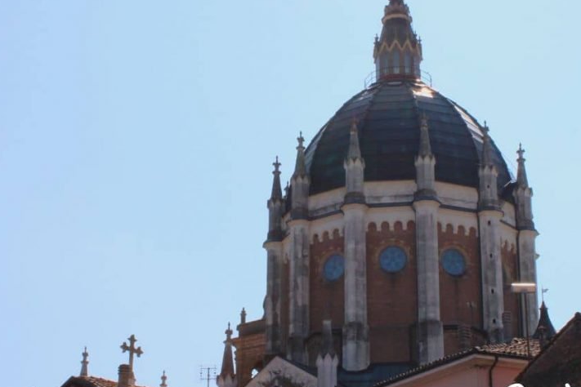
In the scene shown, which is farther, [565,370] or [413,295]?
[413,295]

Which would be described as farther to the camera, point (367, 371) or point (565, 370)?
point (367, 371)

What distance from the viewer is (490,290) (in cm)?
7787

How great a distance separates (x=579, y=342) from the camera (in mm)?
38542

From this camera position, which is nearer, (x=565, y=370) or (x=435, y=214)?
(x=565, y=370)

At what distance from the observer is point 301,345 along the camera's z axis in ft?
256

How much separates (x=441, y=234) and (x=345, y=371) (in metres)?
9.84

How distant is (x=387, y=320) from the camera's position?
251 feet

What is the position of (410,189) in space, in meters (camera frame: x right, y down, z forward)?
(6.52, -0.24, 79.29)

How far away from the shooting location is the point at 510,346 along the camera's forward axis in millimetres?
45756

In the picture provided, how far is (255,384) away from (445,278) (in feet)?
38.3

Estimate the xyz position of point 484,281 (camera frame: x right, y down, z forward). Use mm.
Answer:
(10378, 4708, 78246)

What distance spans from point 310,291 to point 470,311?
8.78 metres

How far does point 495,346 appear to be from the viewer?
45566 mm

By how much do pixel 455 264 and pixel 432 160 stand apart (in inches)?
226

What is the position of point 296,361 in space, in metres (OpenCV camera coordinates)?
(0.30, 8.75, 76.00)

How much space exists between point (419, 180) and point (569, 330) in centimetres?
4003

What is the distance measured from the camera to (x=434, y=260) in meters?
76.9

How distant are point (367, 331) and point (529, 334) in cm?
917

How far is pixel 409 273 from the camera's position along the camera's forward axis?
254ft

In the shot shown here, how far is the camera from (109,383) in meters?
51.1
